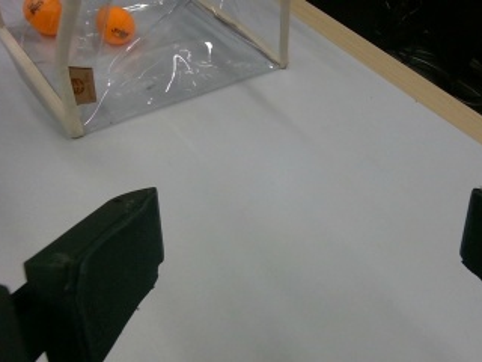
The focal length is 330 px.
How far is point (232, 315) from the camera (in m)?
0.21
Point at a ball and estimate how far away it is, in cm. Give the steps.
Pixel: (116, 24)
Opposite edges: (97, 26), (134, 26)
Size in pixels = 134 − 97 = 37 px
Physical size ≈ 4.0 cm
Distance from the camera = focal length × physical size / size in pixels = 330 × 4.0 / 37 = 35.7 cm
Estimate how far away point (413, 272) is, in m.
0.26
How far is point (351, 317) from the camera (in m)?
0.23
